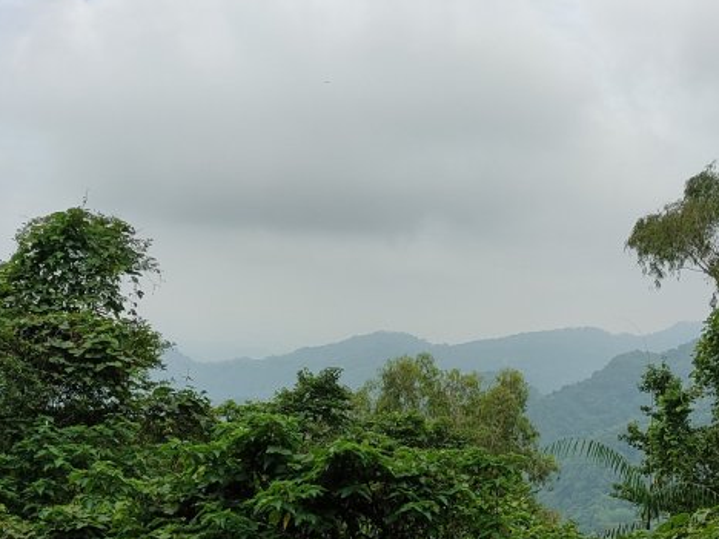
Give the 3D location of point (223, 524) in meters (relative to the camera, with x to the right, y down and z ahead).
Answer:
(-0.81, 1.52, 4.62)

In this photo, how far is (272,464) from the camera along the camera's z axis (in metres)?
5.05

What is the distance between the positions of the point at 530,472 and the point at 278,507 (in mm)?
25805

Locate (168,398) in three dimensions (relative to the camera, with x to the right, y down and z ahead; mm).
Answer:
(-2398, 1621, 9776)

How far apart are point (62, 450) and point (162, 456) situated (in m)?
1.15

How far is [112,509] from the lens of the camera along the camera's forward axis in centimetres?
552

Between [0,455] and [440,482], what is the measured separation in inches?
184

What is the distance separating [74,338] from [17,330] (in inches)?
26.1

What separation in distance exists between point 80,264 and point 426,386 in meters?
23.8

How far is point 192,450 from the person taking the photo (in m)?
4.99

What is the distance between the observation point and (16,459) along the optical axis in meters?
7.54

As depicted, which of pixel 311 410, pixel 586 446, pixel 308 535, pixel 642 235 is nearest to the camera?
pixel 308 535

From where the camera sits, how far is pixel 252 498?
4.81 metres

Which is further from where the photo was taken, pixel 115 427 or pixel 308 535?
pixel 115 427

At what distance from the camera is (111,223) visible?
38.1ft

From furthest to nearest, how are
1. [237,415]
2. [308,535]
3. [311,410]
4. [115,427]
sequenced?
[311,410], [115,427], [237,415], [308,535]

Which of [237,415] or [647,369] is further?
[647,369]

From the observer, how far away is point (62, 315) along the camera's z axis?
32.3ft

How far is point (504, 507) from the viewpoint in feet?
18.7

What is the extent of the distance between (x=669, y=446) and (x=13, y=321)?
1100cm

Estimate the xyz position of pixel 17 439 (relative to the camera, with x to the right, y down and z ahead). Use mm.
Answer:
(-3770, 1884, 8628)

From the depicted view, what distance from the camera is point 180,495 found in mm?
5281

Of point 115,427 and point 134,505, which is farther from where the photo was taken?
point 115,427
